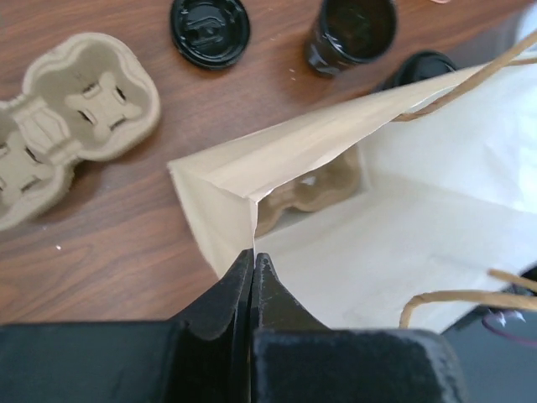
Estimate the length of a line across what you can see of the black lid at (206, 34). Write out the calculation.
Physical size ≈ 8.5 cm
Edges: (172, 34), (249, 34)
Size in the image = 249 - 172 = 77 px
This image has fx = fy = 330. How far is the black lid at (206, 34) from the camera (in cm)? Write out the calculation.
Depth = focal length × physical size / size in the image = 330 × 8.5 / 77 = 36.4 cm
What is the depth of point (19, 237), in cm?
35.1
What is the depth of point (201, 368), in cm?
4.7
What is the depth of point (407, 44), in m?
0.464
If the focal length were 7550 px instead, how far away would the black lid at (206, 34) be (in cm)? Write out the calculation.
Depth = focal length × physical size / size in the image = 7550 × 8.5 / 77 = 833.4 cm
